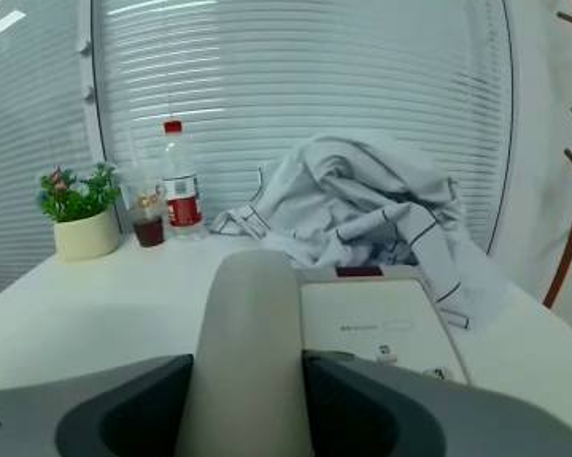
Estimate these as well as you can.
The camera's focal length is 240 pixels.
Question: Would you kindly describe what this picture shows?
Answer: A gripper holds a pale, rounded object like a telephone handset in front of a potted plant, drinks and a crumpled light-coloured cloth, with closed blinds behind.

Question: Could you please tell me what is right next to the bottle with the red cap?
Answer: A clear cup with a dark drink

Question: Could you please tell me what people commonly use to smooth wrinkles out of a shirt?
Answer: A clothes iron

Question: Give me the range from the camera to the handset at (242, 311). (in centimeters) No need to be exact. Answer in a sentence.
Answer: The camera is separated from the handset at (242, 311) by 10 centimetres.

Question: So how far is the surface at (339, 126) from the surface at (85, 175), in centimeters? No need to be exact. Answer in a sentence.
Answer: The straight-line distance between the surface at (339, 126) and the surface at (85, 175) is 59 centimetres.

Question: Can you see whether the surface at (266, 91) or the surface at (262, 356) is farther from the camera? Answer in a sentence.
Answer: Between the surface at (266, 91) and the surface at (262, 356), the one lying at greater depth is the surface at (266, 91).

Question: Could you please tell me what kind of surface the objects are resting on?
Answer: A white tabletop

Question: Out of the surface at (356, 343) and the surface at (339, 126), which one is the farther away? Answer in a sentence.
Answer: Between the surface at (356, 343) and the surface at (339, 126), the more distant from the lens is the surface at (339, 126).

